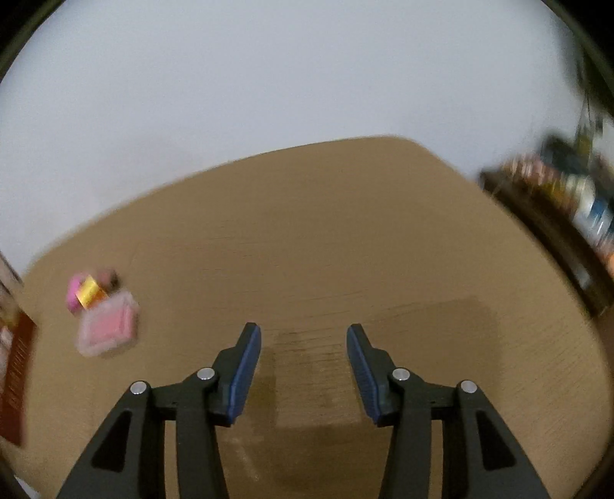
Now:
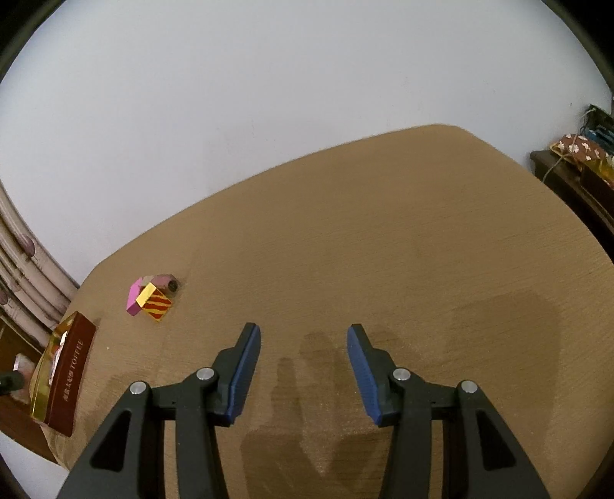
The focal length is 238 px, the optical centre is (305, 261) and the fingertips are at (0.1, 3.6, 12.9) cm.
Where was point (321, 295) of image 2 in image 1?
[276, 294]
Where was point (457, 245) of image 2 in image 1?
[409, 250]
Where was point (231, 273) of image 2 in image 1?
[177, 271]
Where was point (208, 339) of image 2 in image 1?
[162, 339]
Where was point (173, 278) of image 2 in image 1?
[115, 274]
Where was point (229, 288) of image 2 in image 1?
[176, 286]
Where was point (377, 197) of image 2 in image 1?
[330, 201]
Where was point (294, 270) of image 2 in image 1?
[247, 269]
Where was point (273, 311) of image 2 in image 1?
[228, 310]
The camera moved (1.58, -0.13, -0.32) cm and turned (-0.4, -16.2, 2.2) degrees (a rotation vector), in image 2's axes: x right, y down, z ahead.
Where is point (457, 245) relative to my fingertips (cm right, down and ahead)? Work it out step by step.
Same point in image 1: (409, 250)
Lens distortion: too large to triangulate
Depth by eye: about 15.9 cm
Right of the camera: about 11.9 cm
Down from the camera: about -1.3 cm
Offset = (right, down, depth) - fingertips = (11.9, -1.3, 15.9) - (0.1, 3.6, 12.9) = (11.8, -4.9, 3.0) cm
Between the fingers? no
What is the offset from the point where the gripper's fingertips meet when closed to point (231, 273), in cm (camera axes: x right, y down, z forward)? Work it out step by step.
Same point in image 1: (177, 271)
Lens distortion: too large to triangulate
Depth by eye: about 24.6 cm
Right of the camera: about -8.0 cm
Down from the camera: about 1.3 cm
Offset = (right, down, depth) - fingertips = (-8.0, 1.3, 24.6) - (0.1, 3.6, 12.9) = (-8.1, -2.3, 11.7) cm
Between the fingers? no
